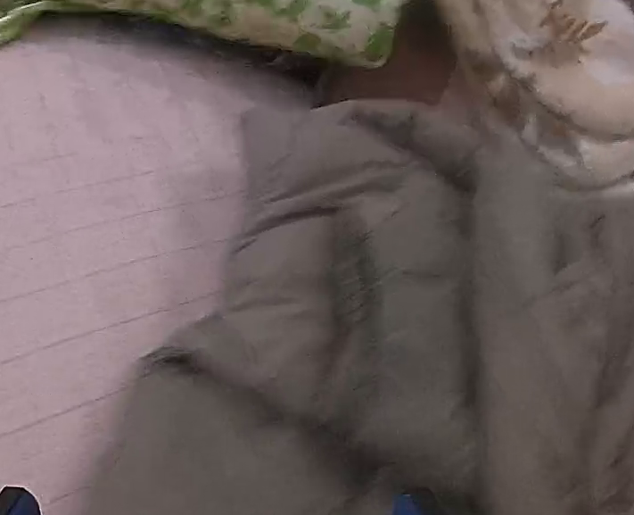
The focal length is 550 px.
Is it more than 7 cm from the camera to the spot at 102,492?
yes

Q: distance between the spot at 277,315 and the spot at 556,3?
43.8 cm

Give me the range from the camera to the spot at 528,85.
45.0 cm

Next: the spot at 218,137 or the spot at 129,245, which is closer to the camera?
the spot at 129,245

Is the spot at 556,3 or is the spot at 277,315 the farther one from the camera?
the spot at 556,3

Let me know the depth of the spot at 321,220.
27.4 cm

